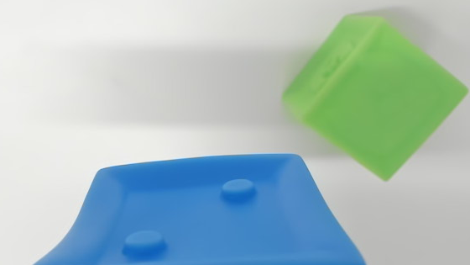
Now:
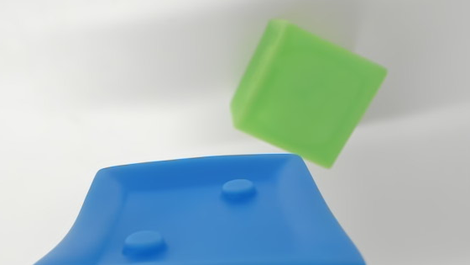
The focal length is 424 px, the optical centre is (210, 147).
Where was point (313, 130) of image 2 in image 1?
[381, 138]
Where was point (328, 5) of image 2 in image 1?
[404, 13]
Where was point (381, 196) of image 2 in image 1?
[414, 218]
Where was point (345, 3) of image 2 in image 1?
[421, 15]
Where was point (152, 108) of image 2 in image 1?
[200, 88]
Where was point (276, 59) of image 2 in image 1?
[360, 56]
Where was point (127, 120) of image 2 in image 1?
[171, 96]
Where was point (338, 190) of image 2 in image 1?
[373, 205]
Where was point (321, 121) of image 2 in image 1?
[391, 130]
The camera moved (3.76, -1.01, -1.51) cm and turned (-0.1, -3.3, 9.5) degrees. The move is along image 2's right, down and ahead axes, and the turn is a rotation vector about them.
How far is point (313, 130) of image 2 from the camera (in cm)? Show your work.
Match in image 1: (381, 138)
Lens distortion: small
With the camera's turn undone = (381, 138) rotated by (0.1, 3.3, -9.5) degrees = (406, 106)
Shift in x = 406 − 313 = 93 px
Pixels from centre = 406 − 210 = 196 px
Depth = (focal length × move right − pixels from centre × move ahead) ÷ shift = (424 × 3.76 − 196 × (-1.51)) ÷ 93 = (1594.24 − (-295.96)) ÷ 93 = 1890.2 ÷ 93 = 20.3 cm
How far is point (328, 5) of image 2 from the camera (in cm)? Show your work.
Match in image 1: (404, 13)
Lens distortion: small
With the camera's turn undone = (404, 13) rotated by (0.1, 3.3, -9.5) degrees = (408, -25)
Shift in x = 408 − 328 = 80 px
Pixels from centre = 408 − 210 = 198 px
Depth = (focal length × move right − pixels from centre × move ahead) ÷ shift = (424 × 3.76 − 198 × (-1.51)) ÷ 80 = (1594.24 − (-298.98)) ÷ 80 = 1893.22 ÷ 80 = 23.7 cm
